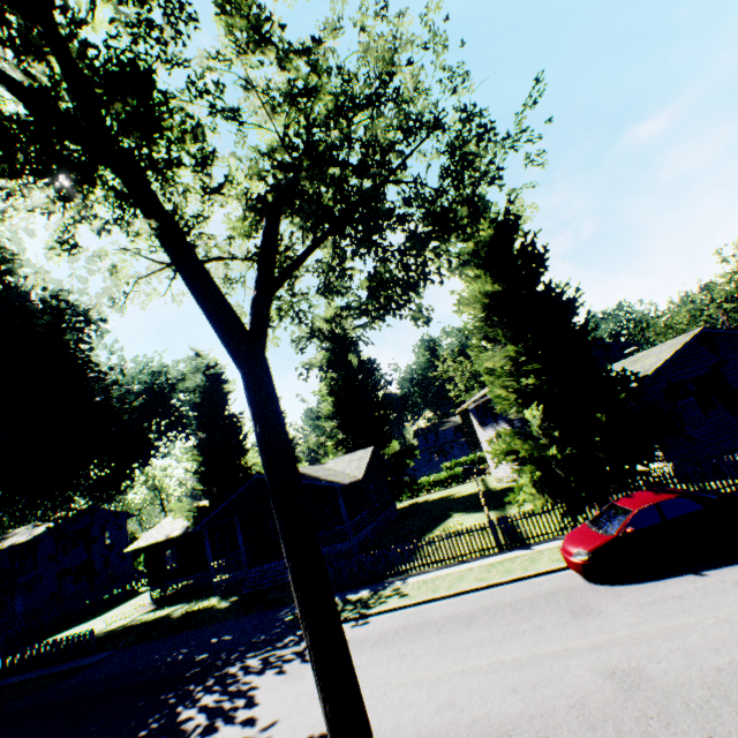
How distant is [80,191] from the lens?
5480mm

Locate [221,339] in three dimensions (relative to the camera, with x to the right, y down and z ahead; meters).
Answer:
(-1.89, -0.38, 4.73)

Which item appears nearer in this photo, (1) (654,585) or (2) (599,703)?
(2) (599,703)

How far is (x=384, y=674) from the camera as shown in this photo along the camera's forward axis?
912cm

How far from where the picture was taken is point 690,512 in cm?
1029

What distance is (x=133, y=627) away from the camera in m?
22.7

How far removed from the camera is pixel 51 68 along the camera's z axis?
4090mm

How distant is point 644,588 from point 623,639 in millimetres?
2364

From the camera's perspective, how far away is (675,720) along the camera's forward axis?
5.50 m

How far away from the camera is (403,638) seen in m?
10.7

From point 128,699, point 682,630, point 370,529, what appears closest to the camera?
point 682,630

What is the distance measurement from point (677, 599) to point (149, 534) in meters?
37.0

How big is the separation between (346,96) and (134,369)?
105 feet

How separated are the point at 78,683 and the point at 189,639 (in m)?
4.37

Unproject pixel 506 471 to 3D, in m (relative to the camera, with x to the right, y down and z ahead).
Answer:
(12.49, 9.25, 33.44)

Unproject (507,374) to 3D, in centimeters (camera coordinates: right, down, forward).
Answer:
(630, 24, 1673)

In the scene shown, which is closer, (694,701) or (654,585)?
(694,701)

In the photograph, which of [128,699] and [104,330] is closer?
[128,699]

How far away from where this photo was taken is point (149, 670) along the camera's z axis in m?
14.4

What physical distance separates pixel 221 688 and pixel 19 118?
1464cm

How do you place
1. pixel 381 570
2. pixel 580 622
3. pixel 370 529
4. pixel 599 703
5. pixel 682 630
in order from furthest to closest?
pixel 370 529
pixel 381 570
pixel 580 622
pixel 682 630
pixel 599 703

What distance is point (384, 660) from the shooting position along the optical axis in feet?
32.1

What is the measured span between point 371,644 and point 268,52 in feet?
47.2
